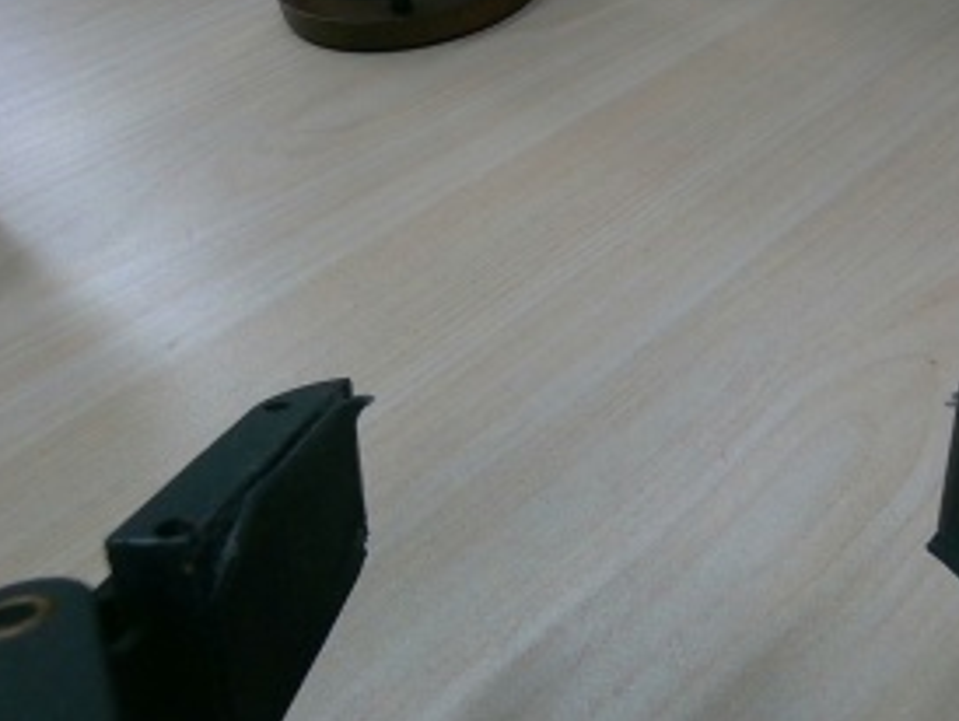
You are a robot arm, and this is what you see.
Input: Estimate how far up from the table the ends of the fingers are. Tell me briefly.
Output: The tool tip's height over the table is 3.9 centimetres.
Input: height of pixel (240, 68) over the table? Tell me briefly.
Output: Relative to the table, the height of pixel (240, 68) is 0.0 centimetres.
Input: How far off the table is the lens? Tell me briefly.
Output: The lens's height over the table is 13.1 centimetres.
